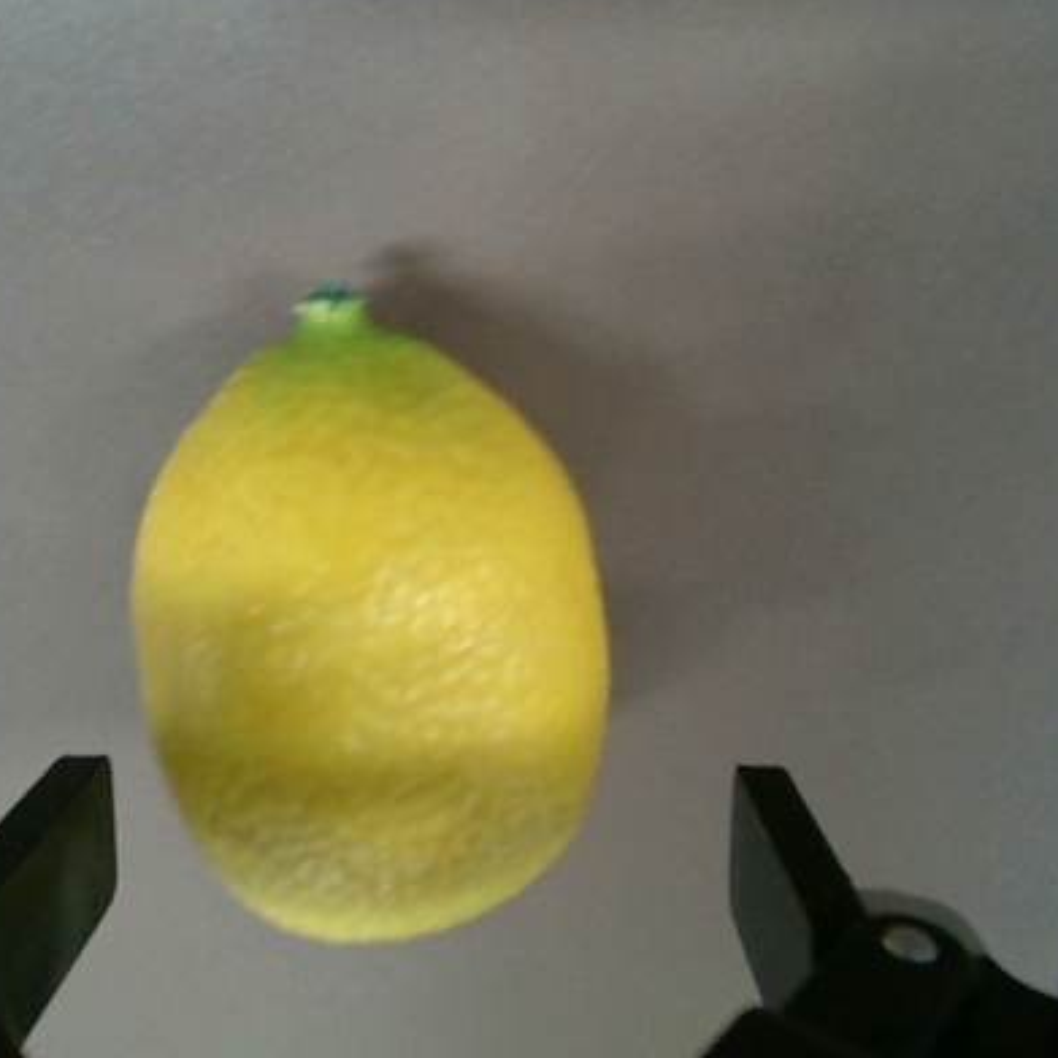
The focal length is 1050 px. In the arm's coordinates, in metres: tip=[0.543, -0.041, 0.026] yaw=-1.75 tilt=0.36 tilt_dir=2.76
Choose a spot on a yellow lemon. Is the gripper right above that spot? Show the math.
Yellow lemon: at (369, 626)
Spot straight below the gripper: (429, 783)
Offset right in the picture ≈ 0.001 m
Offset up in the picture ≈ 0.058 m
Picture right, in the arm's axes = (cos(yaw), sin(yaw)) = (cos(-1.75), sin(-1.75)) = (-0.178, -0.984)
Picture up, in the arm's axes = (-sin(yaw), cos(yaw)) = (0.984, -0.178)
Move = offset right × picture right + offset up × picture up = 0.001 × (-0.178, -0.984) + 0.058 × (0.984, -0.178) = (0.057, -0.011) m
Goal = tip + move = (0.543, -0.041) + (0.057, -0.011) = (0.600, -0.052) m
Distance to move = √(0.057² + (-0.011)²) = 0.058 m
Lined up (within 0.02 m)? 0.058 ≥ 0.02, so no
